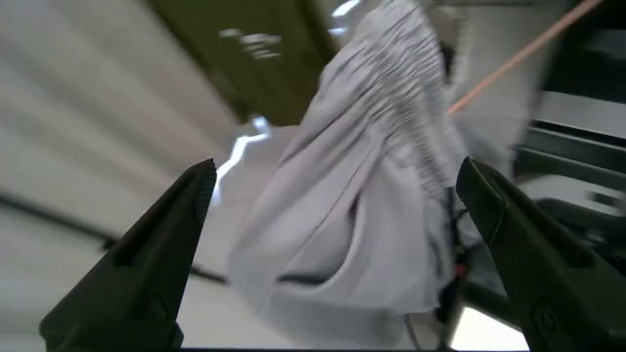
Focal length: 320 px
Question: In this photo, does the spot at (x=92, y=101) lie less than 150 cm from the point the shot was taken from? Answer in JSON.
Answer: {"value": true}

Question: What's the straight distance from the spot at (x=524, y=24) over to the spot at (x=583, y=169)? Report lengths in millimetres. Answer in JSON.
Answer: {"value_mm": 1296}

